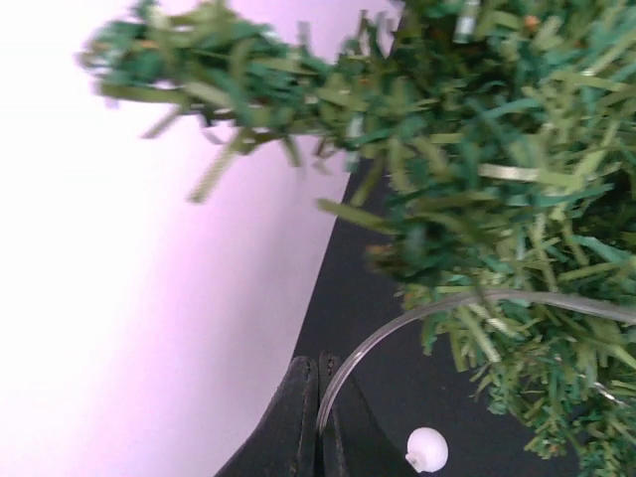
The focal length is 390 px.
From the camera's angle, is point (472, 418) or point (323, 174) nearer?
point (472, 418)

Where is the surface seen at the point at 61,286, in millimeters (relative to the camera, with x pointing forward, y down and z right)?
(398, 47, -267)

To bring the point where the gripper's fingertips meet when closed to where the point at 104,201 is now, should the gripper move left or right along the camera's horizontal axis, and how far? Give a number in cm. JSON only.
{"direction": "left", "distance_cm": 23.0}

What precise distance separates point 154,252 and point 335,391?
1.420ft

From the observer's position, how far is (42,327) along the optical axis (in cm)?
39.2

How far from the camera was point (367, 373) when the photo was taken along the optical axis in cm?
51.8

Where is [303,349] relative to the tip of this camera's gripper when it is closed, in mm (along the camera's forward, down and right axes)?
(512, 135, -25)

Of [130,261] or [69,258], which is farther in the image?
[130,261]

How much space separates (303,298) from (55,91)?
1.368ft

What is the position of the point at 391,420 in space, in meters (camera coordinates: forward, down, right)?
(0.475, 0.220, 0.088)

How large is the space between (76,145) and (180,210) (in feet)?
0.416

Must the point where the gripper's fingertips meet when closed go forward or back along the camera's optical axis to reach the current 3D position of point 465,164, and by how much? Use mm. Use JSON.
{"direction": "back", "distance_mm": 28}

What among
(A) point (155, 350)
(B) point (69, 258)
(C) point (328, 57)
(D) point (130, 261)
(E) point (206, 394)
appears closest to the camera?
(B) point (69, 258)

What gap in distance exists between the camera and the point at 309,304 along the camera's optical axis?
2.058 feet

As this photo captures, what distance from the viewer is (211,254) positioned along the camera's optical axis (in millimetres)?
506

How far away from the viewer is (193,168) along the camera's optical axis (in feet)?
1.548

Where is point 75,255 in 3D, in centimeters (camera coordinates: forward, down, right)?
(40.2, 1.5, -25.5)

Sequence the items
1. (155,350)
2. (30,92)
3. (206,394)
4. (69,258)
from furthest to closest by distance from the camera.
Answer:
(206,394) → (155,350) → (69,258) → (30,92)

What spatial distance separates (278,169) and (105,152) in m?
0.224

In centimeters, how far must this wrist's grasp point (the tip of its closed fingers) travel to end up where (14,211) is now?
39.8

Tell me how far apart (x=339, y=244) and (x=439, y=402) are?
27.3 centimetres

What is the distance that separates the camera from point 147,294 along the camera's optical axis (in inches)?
18.07

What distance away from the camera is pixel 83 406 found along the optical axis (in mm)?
430

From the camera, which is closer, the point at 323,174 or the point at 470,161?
the point at 470,161

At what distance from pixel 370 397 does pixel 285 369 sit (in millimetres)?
170

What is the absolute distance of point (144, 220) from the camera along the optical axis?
444 mm

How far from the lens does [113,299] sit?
17.09 inches
